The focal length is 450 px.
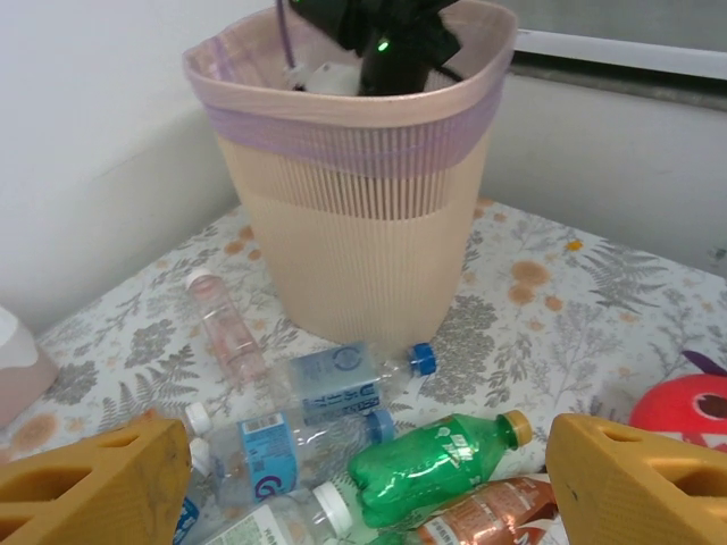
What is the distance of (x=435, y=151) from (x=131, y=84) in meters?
0.47

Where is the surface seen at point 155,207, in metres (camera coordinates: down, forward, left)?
(-0.100, 0.679, 0.311)

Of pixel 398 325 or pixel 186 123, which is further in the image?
pixel 186 123

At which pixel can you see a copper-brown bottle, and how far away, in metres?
[489,516], 0.320 metres

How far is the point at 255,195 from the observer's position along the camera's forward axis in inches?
15.37

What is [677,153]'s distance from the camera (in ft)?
2.05

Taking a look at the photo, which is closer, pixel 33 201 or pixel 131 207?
pixel 33 201

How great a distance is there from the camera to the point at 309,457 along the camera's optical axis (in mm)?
422

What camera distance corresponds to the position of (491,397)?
453mm

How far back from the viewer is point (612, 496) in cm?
7.0

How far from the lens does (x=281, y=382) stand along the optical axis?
0.44 metres

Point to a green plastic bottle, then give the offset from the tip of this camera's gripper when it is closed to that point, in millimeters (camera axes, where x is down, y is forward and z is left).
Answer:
(437, 466), offset (118, 258, -61)

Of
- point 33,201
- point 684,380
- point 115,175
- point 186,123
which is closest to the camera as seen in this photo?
point 684,380

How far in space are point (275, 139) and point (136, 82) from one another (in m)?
0.38

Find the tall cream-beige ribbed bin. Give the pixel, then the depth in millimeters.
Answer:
[364,237], 364 millimeters

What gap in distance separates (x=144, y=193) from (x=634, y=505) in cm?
70.7

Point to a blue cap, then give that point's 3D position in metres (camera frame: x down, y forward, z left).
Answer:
(424, 360), at (0.087, 0.443, -0.065)

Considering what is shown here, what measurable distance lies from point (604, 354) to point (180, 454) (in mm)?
495

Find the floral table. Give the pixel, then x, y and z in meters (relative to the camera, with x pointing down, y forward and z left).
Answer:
(569, 307), at (0.041, 0.530, -0.251)

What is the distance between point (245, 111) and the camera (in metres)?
0.32

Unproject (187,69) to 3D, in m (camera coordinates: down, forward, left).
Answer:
(-0.153, 0.335, 0.129)

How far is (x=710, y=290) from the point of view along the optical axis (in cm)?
53.4
